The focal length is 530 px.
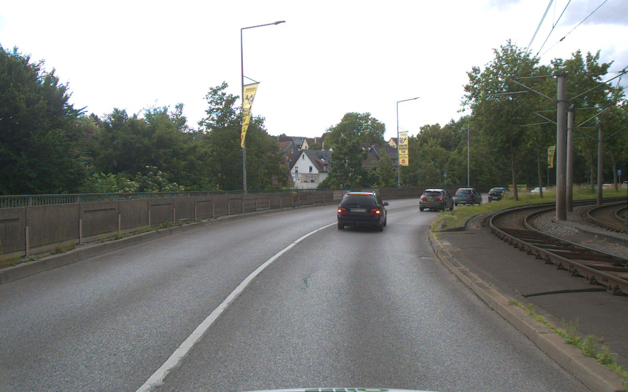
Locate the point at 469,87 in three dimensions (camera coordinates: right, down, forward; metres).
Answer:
(13.43, -8.96, 47.01)

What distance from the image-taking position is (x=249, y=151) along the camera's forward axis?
38.5m

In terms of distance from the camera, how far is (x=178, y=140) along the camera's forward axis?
107 ft

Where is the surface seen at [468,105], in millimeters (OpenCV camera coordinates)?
(13178, -7363, 46559)

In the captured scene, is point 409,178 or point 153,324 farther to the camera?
point 409,178

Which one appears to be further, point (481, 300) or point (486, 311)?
point (481, 300)

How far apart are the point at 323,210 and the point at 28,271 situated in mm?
25378

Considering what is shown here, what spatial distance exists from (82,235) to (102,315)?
241 inches

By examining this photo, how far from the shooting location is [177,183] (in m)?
30.3

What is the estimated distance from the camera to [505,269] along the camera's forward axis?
9.66 meters

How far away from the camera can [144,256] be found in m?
11.6

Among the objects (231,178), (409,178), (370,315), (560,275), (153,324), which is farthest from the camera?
(409,178)

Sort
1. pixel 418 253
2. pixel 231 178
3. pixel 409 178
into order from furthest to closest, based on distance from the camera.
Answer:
1. pixel 409 178
2. pixel 231 178
3. pixel 418 253

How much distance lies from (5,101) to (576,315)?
84.3 feet

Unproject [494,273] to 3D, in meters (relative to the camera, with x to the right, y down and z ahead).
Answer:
(3.06, 1.35, 9.25)

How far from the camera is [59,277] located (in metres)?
8.79

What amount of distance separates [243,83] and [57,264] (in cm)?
2274

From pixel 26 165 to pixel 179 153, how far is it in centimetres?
1000

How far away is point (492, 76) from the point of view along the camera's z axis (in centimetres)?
4590

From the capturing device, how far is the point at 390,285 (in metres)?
8.73

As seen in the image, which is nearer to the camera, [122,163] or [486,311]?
[486,311]

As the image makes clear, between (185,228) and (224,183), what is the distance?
2077cm

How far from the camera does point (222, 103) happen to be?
130 ft
